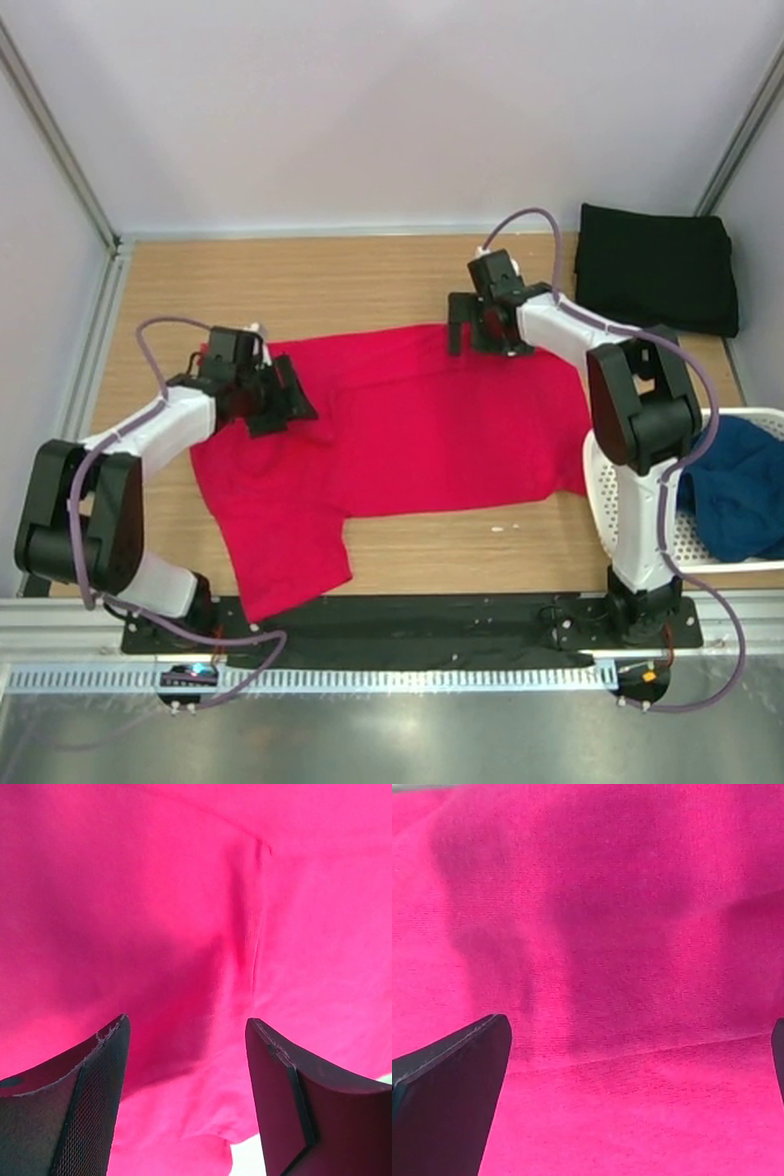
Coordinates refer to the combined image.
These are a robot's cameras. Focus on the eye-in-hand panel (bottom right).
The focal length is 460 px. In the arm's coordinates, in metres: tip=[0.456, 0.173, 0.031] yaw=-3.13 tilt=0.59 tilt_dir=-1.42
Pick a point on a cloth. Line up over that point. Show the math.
Cloth: at (644, 1139)
Spot straight below the gripper: (641, 1015)
Error right in the image ≈ 0.001 m
Error up in the image ≈ -0.053 m
Image right, in the arm's axes = (cos(yaw), sin(yaw)) = (cos(-3.13), sin(-3.13)) = (-1.000, -0.012)
Image up, in the arm's axes = (-sin(yaw), cos(yaw)) = (0.012, -1.000)
Move = error right × image right + error up × image up = 0.001 × (-1.000, -0.012) + (-0.053) × (0.012, -1.000) = (-0.002, 0.053) m
Goal = tip + move = (0.456, 0.173) + (-0.002, 0.053) = (0.454, 0.226) m
Distance to move = √((-0.002)² + 0.053²) = 0.053 m
Lined up before moving (within 0.02 m)? 0.053 ≥ 0.02, so no
